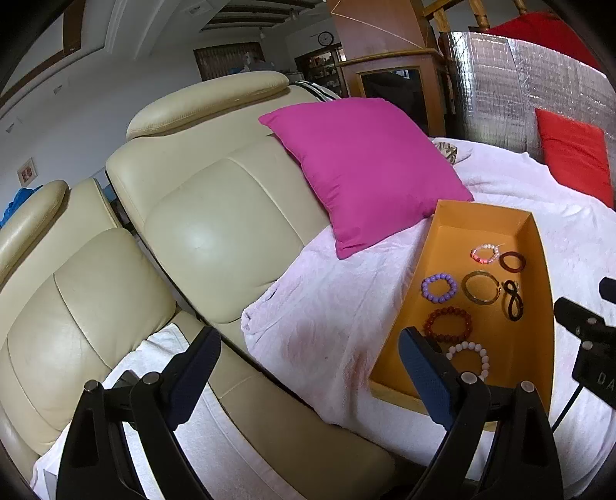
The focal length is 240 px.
Can you tell how far the spot at pixel (380, 398) is from the camera? A rough figure will do. Tell me briefly. Roughly 22cm from the viewpoint.
Can you tell how far the spot at pixel (332, 466) is from the camera? A rough figure will do. Tell me briefly. Roughly 19cm from the viewpoint.
Can you tell how far the spot at pixel (385, 111) is from the camera? A rough figure will do. Tell me briefly. Roughly 47cm from the viewpoint.
